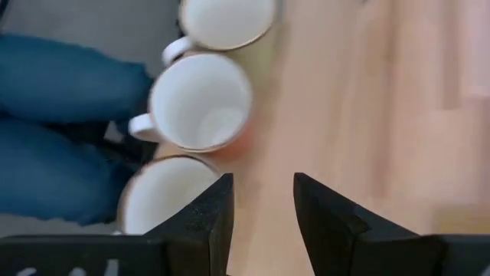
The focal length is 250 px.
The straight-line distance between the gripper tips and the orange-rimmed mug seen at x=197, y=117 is twelve centimetres.
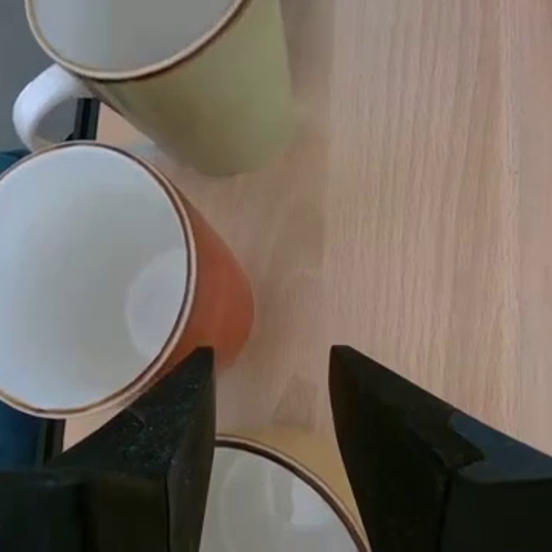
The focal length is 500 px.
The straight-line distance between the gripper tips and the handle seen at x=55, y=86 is fifteen centimetres.
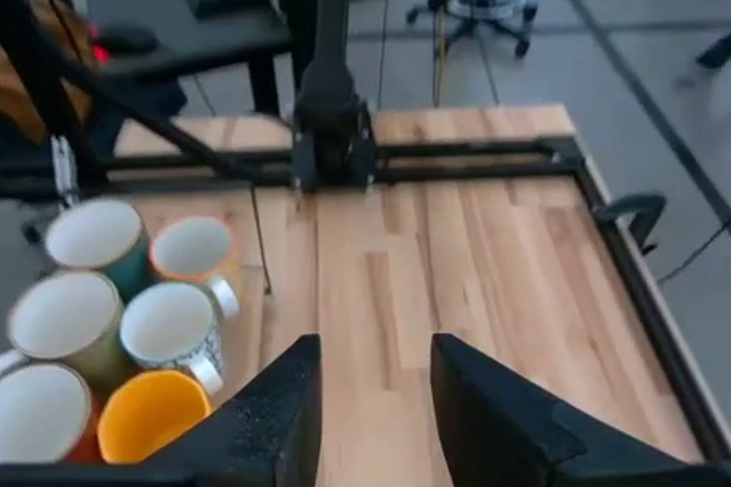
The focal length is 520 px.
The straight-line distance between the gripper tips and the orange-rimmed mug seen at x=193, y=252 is forty-three centimetres.
